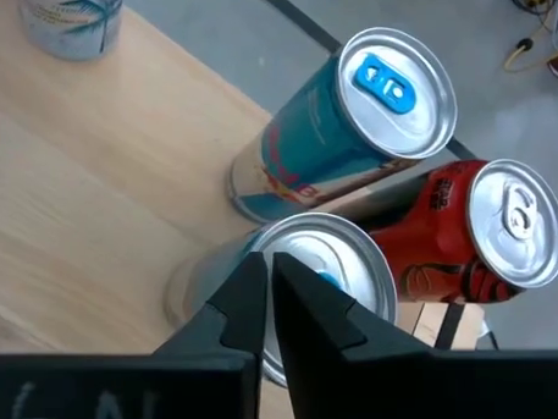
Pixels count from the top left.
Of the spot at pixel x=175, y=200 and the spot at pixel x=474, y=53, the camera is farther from the spot at pixel x=474, y=53.
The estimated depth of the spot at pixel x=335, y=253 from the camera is 12.5 centimeters.
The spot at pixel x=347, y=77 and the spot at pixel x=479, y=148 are 189.9 centimeters apart.
